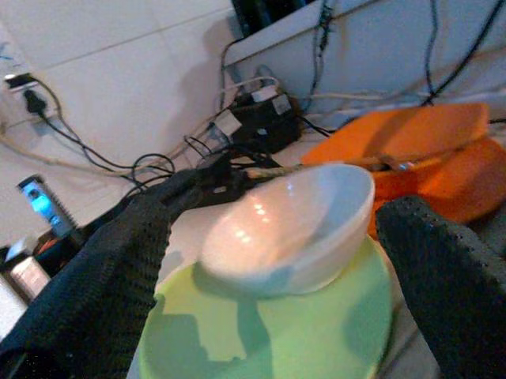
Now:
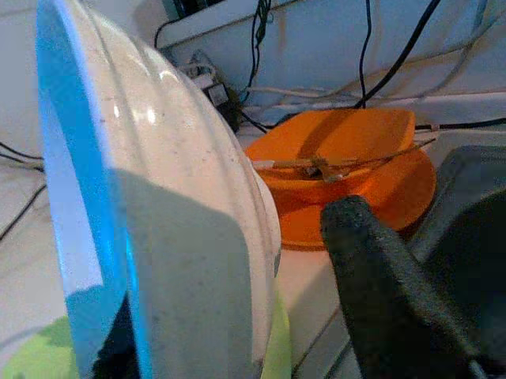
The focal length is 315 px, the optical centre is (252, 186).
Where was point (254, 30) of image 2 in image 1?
[317, 40]
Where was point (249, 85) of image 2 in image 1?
[311, 93]
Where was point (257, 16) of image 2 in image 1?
[319, 27]
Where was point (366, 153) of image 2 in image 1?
[435, 148]
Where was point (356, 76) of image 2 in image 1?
[421, 76]
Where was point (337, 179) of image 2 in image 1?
[408, 169]
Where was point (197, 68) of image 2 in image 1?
[260, 81]
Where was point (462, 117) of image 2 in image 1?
out of view
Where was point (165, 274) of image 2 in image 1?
moved
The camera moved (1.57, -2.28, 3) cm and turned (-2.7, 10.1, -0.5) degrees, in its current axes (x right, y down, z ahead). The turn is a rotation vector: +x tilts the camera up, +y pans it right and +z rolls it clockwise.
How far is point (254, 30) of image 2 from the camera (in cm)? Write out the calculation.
Same point in image 1: (317, 40)
Lens distortion: small
Corrected for the turn = (317, 40) rotated by (2.7, -10.1, 0.5) degrees = (263, 25)
Parallax in x = 263 − 254 = 9 px, too small to triangulate
Depth ≈ 53.3 cm
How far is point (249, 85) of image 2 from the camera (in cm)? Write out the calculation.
Same point in image 1: (311, 93)
Lens distortion: small
Corrected for the turn = (311, 93) rotated by (2.7, -10.1, 0.5) degrees = (256, 79)
Parallax in x = 256 − 249 = 7 px, too small to triangulate
Depth ≈ 61.9 cm
